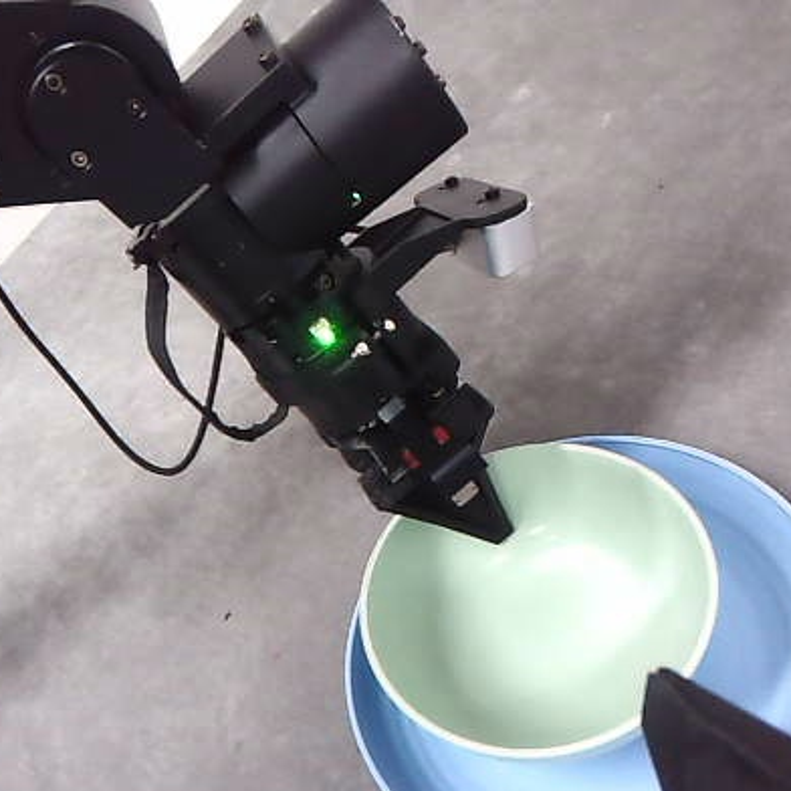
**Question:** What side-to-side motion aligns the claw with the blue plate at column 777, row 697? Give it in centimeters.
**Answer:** Right 17.5 centimeters

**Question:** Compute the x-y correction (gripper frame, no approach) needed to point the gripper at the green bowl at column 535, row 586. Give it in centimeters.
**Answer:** Right 9.7 centimeters, down 11.1 centimeters

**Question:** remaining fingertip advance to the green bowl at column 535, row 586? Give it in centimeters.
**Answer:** Roughly 24.2 centimeters

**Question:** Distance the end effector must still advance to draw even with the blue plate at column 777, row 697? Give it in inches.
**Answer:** Roughly 7.3 inches

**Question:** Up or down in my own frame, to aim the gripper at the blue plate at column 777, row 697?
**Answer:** Down

